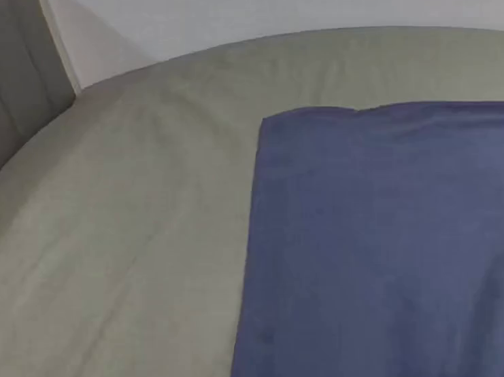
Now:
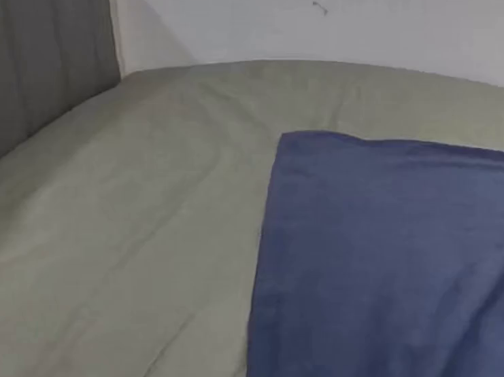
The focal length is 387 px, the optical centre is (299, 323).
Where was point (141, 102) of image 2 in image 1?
[94, 126]
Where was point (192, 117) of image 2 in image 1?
[145, 138]
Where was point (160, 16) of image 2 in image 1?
[103, 20]
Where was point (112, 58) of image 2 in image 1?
[61, 76]
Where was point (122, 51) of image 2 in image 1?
[71, 66]
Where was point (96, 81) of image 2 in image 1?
[46, 107]
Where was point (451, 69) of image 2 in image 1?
[438, 18]
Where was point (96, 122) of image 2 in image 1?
[43, 163]
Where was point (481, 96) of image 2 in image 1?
[479, 45]
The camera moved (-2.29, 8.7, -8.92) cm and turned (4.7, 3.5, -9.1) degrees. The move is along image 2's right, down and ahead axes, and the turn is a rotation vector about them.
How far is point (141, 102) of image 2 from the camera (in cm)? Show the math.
Match in image 1: (94, 126)
Lens distortion: too large to triangulate
Estimated depth ≈ 63.8 cm
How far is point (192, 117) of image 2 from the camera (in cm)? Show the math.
Match in image 1: (145, 138)
Lens distortion: too large to triangulate
Estimated depth ≈ 53.9 cm
